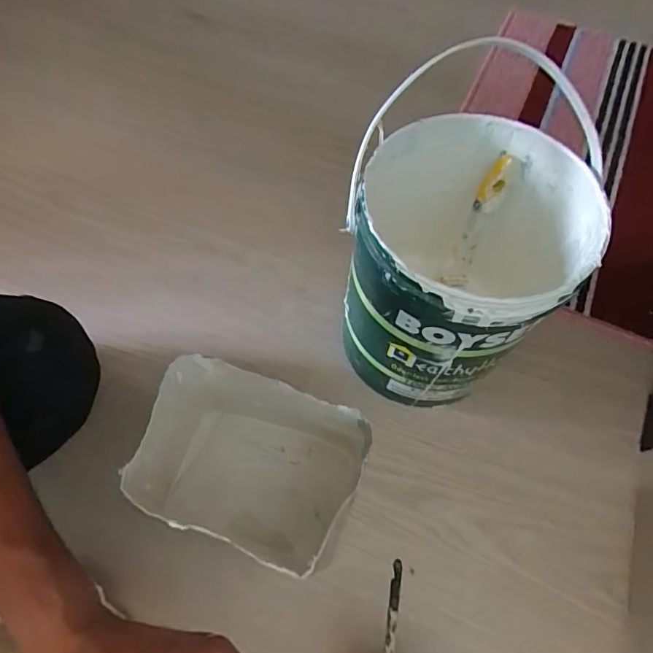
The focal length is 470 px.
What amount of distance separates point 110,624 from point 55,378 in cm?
19.0

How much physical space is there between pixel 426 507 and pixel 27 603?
1.016 ft

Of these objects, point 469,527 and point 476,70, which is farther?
point 476,70

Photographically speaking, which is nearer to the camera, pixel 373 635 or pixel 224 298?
pixel 373 635

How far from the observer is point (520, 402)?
484 mm

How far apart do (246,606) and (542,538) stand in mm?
264

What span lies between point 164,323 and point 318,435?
215 mm

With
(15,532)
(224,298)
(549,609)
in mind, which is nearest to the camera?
(15,532)

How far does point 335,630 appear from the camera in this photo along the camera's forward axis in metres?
0.385

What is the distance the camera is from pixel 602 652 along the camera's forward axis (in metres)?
0.388

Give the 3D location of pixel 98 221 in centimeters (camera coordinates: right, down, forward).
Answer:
(-28.8, -13.3, 58.2)

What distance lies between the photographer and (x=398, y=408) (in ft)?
1.546

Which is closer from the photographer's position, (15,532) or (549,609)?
(15,532)

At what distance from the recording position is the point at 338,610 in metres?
0.392

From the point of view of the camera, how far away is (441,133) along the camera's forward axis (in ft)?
1.199

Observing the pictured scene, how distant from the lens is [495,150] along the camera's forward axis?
381 millimetres

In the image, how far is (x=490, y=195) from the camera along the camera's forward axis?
0.396 m

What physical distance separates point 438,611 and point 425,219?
13.69 inches

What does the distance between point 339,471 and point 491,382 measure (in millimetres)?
183

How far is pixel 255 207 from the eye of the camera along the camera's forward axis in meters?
0.657

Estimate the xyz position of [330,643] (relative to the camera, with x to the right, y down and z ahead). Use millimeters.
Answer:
(3, 253, 380)

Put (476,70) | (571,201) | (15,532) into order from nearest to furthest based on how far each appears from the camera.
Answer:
(15,532)
(571,201)
(476,70)

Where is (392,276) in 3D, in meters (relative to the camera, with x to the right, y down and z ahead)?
(0.043, -0.033, 0.310)
